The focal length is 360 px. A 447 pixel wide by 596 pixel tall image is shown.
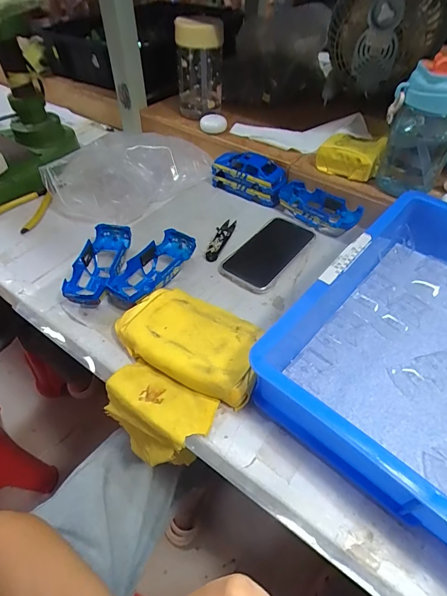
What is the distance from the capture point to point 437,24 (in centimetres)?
65.0

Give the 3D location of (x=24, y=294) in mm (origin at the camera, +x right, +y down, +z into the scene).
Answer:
(-269, -5, 483)

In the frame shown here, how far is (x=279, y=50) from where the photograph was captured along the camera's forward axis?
76.5 centimetres

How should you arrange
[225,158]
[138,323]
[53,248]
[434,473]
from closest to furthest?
[434,473]
[138,323]
[53,248]
[225,158]

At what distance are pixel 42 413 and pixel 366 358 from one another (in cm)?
107.3

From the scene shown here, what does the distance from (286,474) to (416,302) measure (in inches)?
10.89

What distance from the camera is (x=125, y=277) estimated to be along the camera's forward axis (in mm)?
475

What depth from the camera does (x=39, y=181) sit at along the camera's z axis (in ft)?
2.06

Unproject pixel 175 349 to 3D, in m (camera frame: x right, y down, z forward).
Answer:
(-0.052, 0.055, 0.383)

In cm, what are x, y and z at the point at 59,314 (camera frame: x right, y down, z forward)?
(-21.1, 2.1, 46.1)

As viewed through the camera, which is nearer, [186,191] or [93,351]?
[93,351]

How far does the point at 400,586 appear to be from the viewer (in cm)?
27.8

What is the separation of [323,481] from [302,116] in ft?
2.30

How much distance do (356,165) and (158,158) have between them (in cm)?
33.0

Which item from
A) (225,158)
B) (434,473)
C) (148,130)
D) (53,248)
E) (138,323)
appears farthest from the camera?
(148,130)

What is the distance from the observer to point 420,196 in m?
0.48

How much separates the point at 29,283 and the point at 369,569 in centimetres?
49.9

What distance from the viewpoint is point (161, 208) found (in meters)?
0.61

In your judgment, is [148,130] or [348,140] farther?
[148,130]

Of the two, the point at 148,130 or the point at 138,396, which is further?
the point at 148,130

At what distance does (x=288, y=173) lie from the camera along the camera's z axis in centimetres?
60.5

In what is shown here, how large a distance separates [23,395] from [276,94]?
3.794 feet

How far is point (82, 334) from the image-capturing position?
1.442ft
